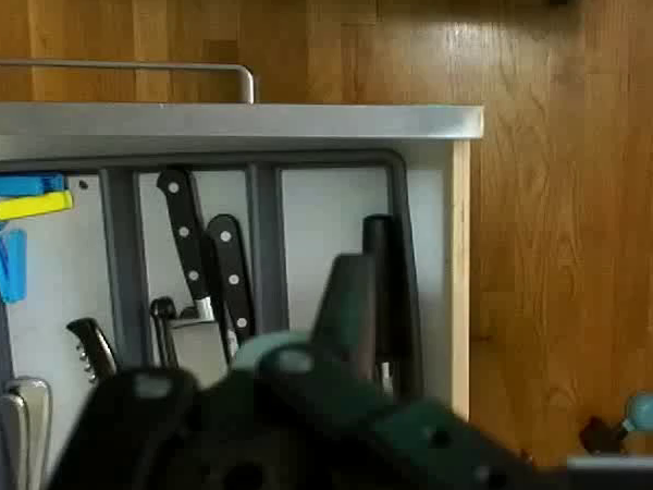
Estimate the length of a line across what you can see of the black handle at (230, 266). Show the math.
True size ~ 9.8 cm
Edges: (220, 214), (245, 340)
Apparent size = sqrt((245 - 220)**2 + (340 - 214)**2) = 128 px
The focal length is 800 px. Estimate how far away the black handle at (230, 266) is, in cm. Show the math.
Distance = focal length * true size / apparent size = 800 * 9.8 / 128 = 61.3 cm
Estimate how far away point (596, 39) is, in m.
1.31
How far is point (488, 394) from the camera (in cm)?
138.2
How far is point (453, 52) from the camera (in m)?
1.31
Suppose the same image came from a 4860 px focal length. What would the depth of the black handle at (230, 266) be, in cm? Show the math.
Distance = focal length * true size / apparent size = 4860 * 9.8 / 128 = 372.1 cm
